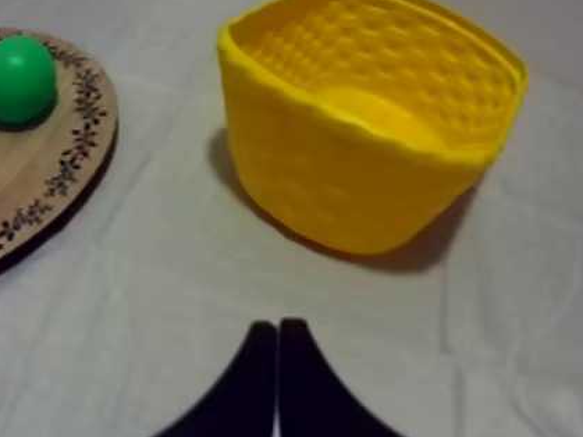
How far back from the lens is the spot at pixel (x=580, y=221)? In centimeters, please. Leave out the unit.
42.5

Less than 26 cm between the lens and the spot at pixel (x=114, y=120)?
Nope

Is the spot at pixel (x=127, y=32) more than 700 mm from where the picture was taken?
Nope

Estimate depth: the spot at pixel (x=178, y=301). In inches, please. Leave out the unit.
11.7

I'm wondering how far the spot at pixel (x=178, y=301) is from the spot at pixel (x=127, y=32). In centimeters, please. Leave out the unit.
30.3

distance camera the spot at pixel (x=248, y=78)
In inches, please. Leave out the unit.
11.2

